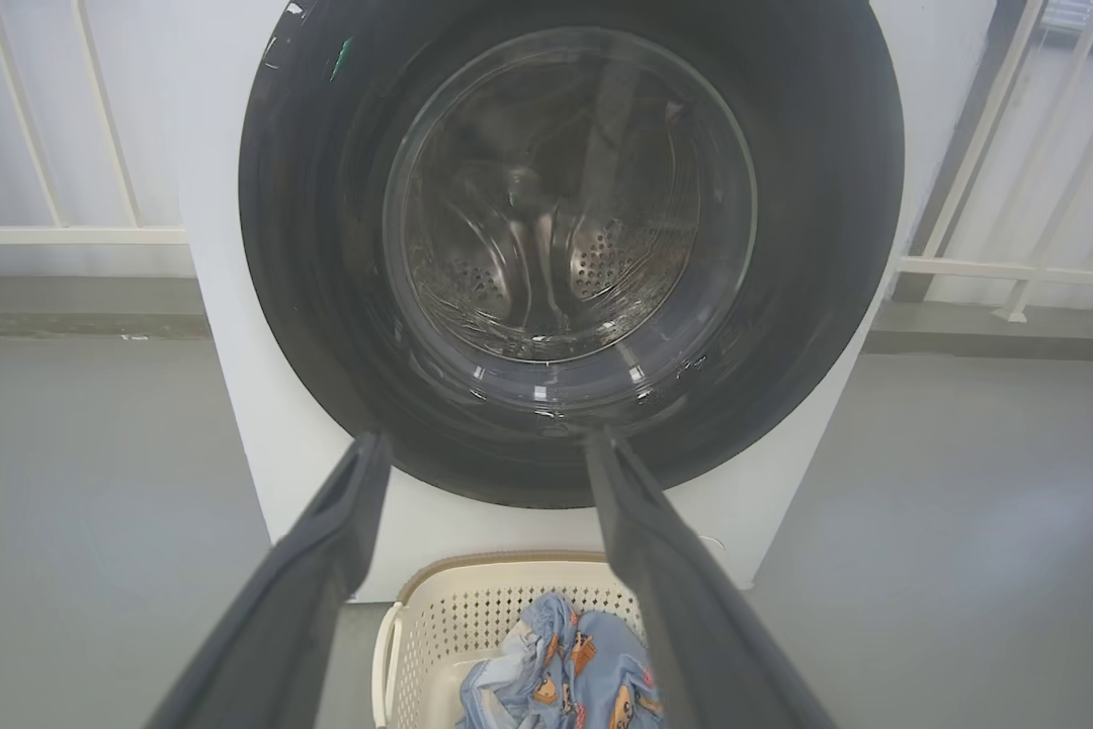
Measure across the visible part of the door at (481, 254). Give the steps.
Real span ≈ 47.1 cm
Opposite edges: (247, 254), (888, 254)
Span in pixels = 888 − 247 = 641 px
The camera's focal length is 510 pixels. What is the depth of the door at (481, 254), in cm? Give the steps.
Distance = focal length × real span ÷ span in pixels = 510 × 47.1 ÷ 641 = 37.5 cm
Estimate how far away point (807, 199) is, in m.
0.372
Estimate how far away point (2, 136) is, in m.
1.015
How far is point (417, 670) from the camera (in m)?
0.501
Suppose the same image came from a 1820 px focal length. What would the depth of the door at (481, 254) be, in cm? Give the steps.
Distance = focal length × real span ÷ span in pixels = 1820 × 47.1 ÷ 641 = 133.7 cm
